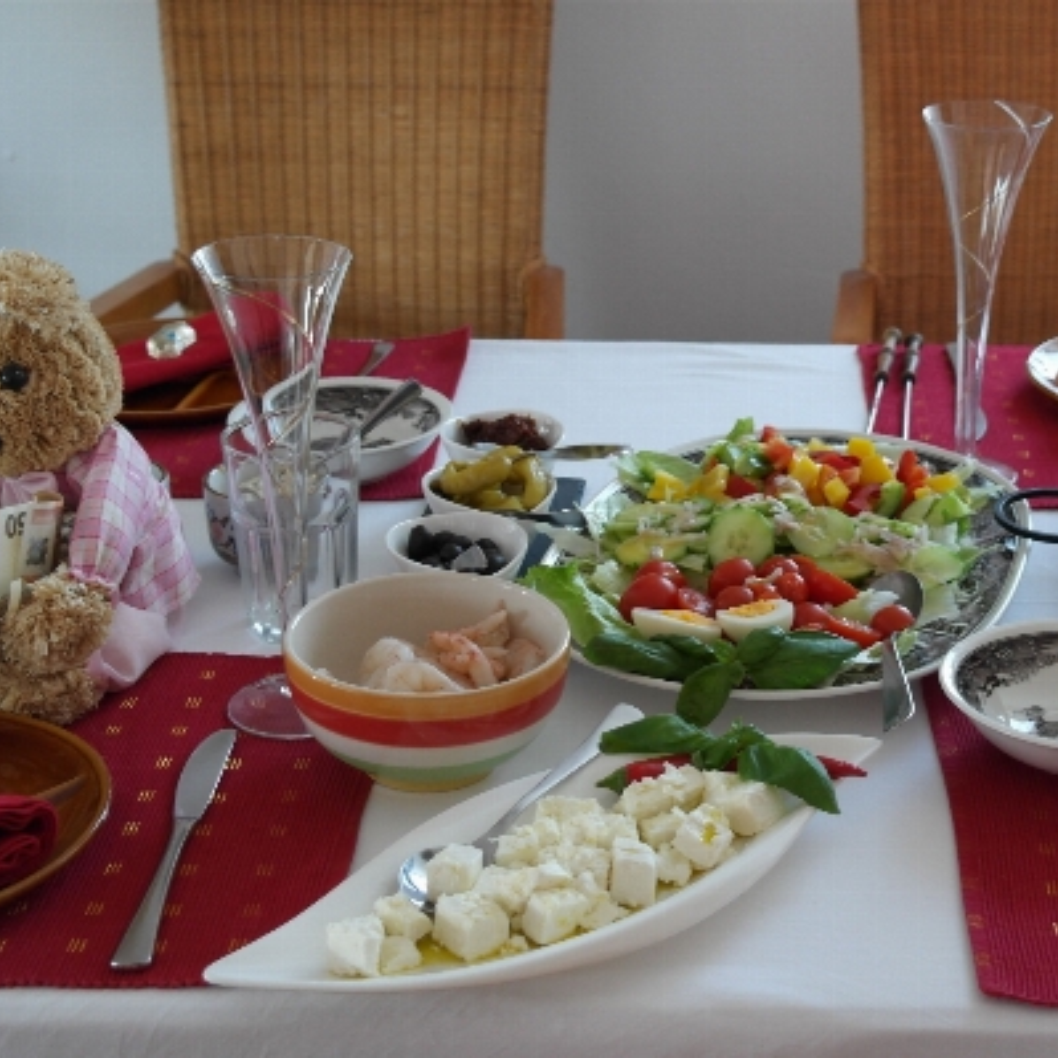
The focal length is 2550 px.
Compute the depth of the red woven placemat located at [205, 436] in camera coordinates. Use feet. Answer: 5.9
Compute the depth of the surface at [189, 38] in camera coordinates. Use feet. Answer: 7.7
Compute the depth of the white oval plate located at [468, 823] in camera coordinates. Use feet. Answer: 4.1
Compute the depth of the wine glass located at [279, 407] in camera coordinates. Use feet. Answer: 4.5
